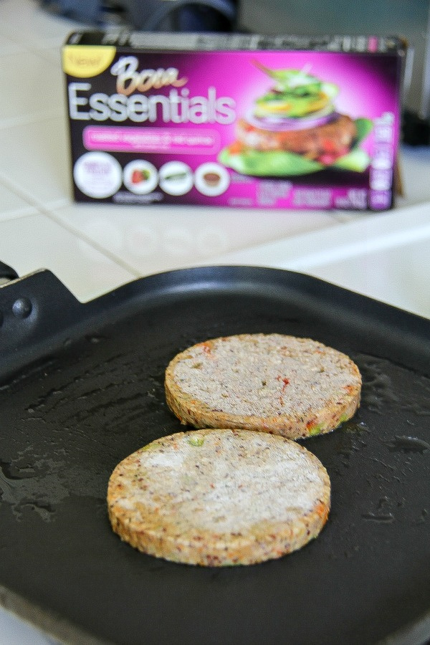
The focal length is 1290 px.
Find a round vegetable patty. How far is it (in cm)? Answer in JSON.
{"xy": [219, 497], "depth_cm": 55.4}
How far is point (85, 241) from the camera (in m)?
0.806
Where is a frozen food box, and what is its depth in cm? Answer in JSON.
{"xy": [234, 120], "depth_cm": 80.2}
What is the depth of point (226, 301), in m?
0.694
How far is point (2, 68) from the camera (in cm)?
109.5
